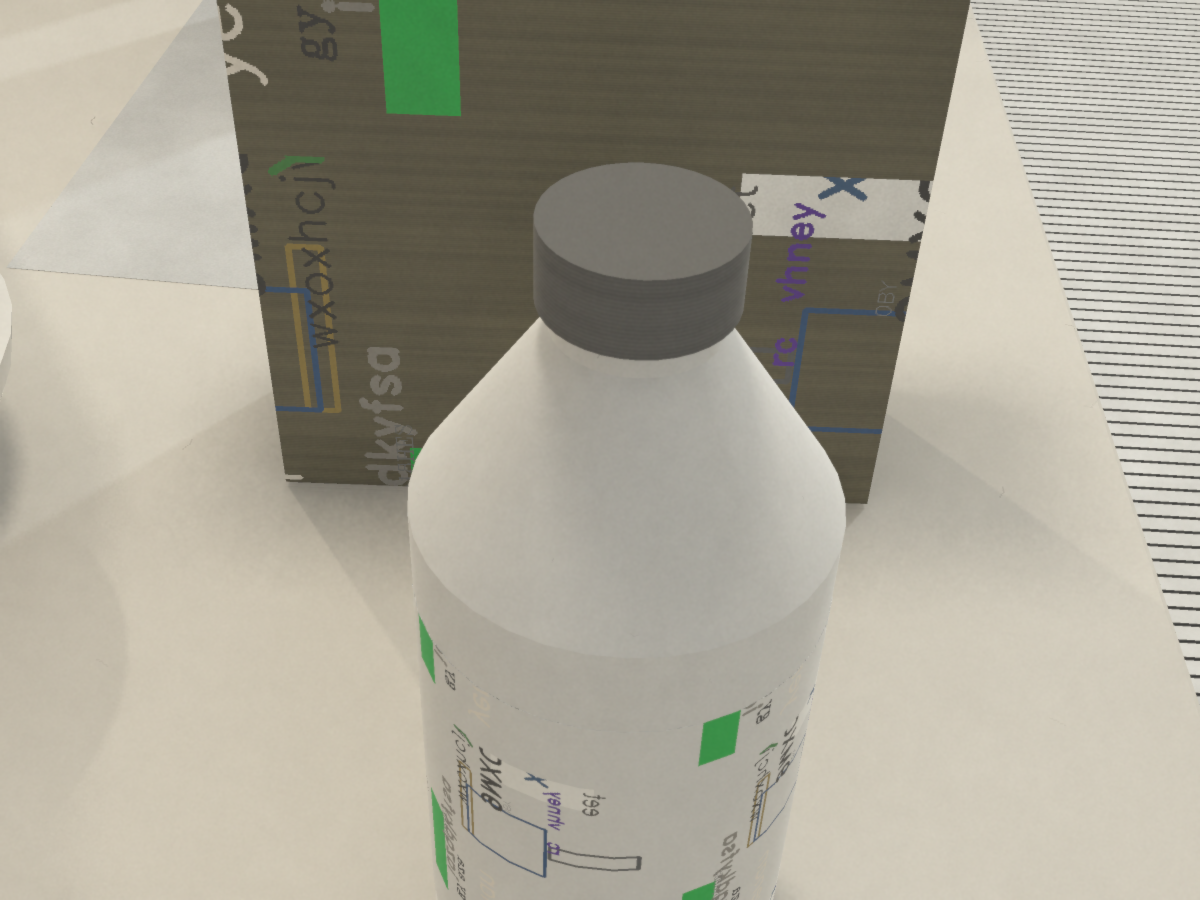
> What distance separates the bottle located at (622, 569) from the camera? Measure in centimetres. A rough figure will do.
21 cm.
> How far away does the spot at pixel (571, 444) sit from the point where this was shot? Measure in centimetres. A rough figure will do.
21 cm.
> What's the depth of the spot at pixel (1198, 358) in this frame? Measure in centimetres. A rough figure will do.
167 cm.
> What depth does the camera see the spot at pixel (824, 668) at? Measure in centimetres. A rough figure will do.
36 cm.
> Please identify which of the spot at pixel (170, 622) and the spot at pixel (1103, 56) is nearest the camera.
The spot at pixel (170, 622).
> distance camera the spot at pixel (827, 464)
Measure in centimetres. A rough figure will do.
23 cm.
